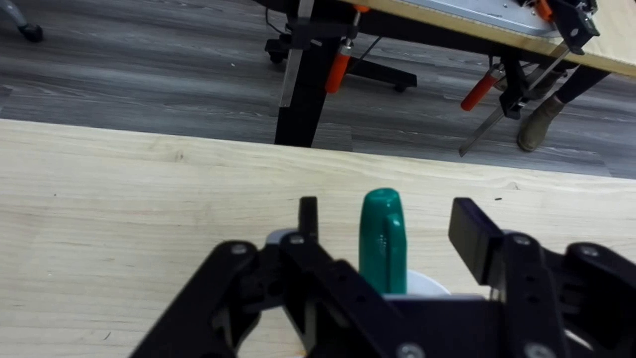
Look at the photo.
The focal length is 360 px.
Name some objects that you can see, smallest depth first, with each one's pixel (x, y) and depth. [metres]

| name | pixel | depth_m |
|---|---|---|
| green marker | [382, 244] | 0.150 |
| orange-handled bar clamp | [338, 69] | 0.540 |
| orange-handled bar clamp | [496, 72] | 0.561 |

